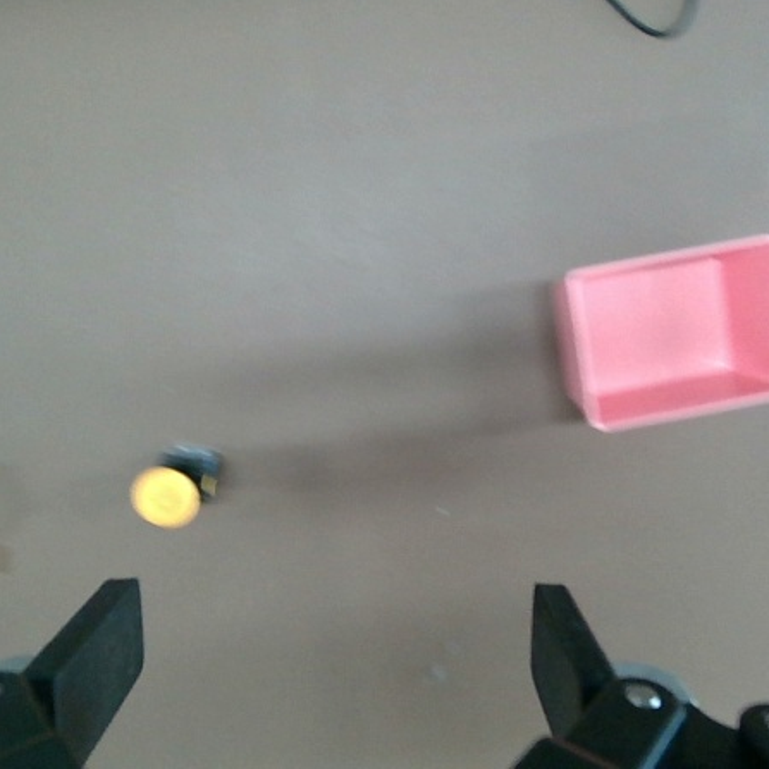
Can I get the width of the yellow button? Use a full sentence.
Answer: The breadth of the yellow button is about 0.044 m.
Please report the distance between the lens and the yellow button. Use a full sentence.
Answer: Seen from the camera, the yellow button lies at a depth of 0.439 m.
